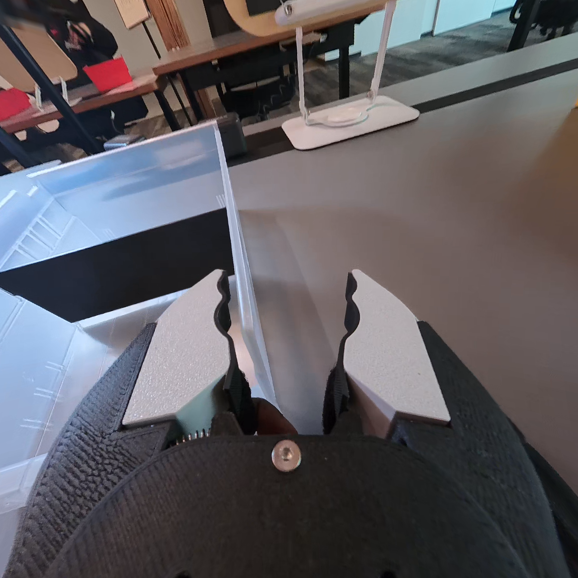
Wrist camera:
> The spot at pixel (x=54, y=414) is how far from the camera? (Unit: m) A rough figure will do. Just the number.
0.2
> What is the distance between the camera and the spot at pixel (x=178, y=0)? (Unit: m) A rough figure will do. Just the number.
4.4
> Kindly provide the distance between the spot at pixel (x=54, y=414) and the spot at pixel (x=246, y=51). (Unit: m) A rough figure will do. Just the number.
1.8
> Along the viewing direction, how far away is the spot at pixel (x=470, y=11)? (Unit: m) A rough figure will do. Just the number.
3.5
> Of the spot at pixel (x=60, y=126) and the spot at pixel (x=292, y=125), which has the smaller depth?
spot at pixel (x=292, y=125)
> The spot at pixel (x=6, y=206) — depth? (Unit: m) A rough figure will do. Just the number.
0.2
